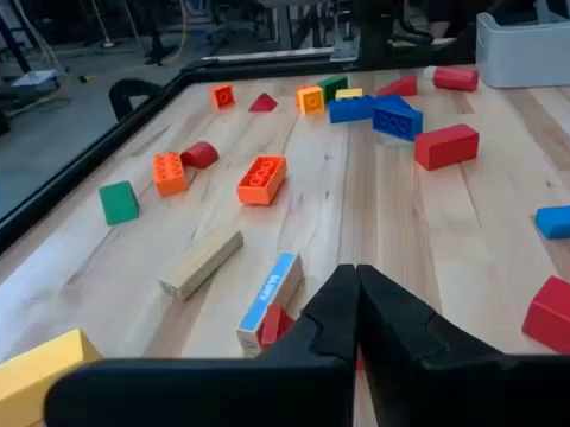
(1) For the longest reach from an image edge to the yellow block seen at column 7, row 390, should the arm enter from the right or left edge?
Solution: right
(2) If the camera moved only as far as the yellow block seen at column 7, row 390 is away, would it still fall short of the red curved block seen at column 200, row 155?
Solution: yes
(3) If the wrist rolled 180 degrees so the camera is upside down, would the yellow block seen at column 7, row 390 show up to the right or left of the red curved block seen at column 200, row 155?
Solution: right
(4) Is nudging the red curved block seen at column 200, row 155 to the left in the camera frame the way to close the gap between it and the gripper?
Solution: no
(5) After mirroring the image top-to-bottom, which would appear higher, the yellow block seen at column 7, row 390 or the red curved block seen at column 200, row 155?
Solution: the yellow block
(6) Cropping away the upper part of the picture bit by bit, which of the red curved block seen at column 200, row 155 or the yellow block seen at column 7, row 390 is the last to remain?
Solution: the yellow block
